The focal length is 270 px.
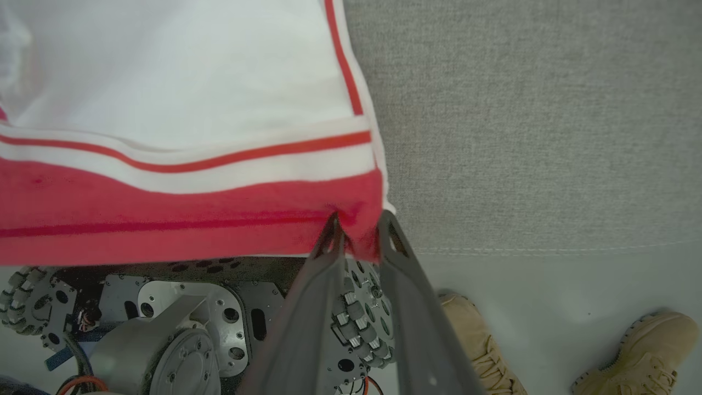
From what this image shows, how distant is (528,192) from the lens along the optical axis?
0.136 m

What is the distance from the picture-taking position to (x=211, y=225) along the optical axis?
0.128 meters

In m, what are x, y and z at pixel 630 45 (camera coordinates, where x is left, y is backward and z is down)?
(-0.125, -0.113, -0.067)

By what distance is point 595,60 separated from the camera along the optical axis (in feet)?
0.377

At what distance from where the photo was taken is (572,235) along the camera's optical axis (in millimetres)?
145

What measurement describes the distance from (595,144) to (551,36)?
56 mm

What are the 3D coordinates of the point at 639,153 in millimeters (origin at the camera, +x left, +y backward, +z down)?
(-144, -128, -21)

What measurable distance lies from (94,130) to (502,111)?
18.7 centimetres

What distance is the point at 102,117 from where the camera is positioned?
11.7 cm

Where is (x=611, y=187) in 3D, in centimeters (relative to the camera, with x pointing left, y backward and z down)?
(-13.5, -13.5, -0.4)

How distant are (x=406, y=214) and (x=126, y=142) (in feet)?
0.451

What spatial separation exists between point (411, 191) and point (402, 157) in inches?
0.71

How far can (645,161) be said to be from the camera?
129mm

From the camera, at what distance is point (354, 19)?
4.42 inches

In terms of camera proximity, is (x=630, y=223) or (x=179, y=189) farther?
(x=630, y=223)

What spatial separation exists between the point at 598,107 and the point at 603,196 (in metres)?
0.047

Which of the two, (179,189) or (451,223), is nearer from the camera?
(179,189)

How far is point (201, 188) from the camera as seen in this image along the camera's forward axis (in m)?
0.118

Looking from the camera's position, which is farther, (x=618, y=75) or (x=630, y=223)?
(x=630, y=223)

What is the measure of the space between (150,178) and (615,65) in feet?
0.704

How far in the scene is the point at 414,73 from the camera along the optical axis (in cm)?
11.9
